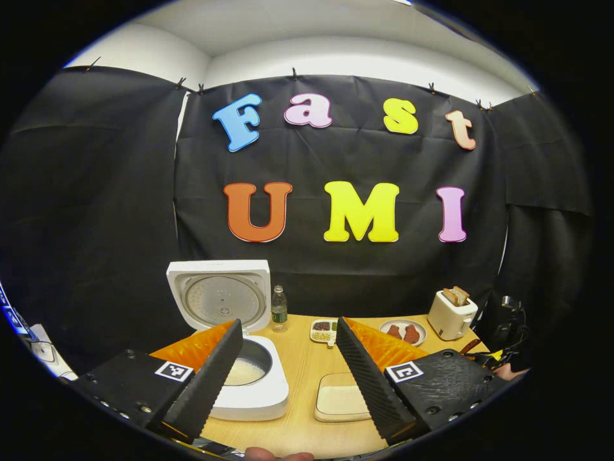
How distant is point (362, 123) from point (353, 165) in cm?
24.1

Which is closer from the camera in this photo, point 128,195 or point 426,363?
point 426,363

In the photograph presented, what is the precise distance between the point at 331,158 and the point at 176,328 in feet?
3.950

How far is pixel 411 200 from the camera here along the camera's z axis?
81.3 cm

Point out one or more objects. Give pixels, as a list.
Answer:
- white rice cooker (260,397)
- shallow rice container (340,398)

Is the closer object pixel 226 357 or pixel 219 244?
pixel 226 357

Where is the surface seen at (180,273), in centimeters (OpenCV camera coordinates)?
(-25.4, 9.9, 34.8)

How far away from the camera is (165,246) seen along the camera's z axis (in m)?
0.784

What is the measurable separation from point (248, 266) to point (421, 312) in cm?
91.1

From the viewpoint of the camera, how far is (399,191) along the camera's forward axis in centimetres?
81.2

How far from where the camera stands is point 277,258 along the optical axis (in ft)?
2.922

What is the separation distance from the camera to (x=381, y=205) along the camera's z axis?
0.828 meters

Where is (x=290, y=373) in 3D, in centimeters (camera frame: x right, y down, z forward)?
(-3.9, 44.6, 43.0)

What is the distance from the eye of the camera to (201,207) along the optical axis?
34.42 inches

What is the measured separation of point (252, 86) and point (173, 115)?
0.442 meters

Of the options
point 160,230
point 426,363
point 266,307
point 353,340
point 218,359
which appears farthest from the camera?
point 160,230

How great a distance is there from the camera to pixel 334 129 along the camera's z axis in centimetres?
80.0

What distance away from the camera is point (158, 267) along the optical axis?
734mm
